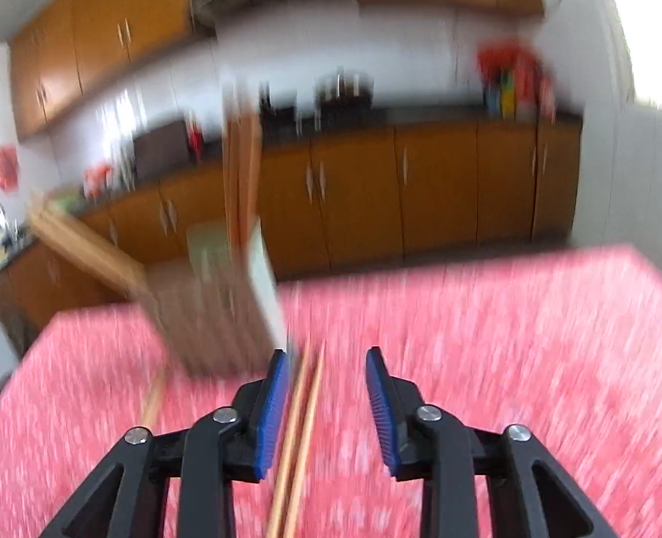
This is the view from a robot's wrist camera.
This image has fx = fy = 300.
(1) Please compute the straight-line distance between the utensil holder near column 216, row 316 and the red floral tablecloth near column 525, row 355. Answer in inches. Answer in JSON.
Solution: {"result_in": 11.8}
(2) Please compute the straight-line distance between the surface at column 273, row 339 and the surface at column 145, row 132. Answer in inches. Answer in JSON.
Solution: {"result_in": 74.8}
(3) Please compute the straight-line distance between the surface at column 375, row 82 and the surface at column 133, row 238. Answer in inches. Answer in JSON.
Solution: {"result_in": 62.6}
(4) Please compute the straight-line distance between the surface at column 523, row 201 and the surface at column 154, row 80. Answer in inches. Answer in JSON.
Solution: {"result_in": 89.3}
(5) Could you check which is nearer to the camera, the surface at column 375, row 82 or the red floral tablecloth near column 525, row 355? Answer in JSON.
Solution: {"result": "red floral tablecloth near column 525, row 355"}
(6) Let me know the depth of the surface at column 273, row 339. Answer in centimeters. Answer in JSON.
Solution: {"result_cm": 26.0}
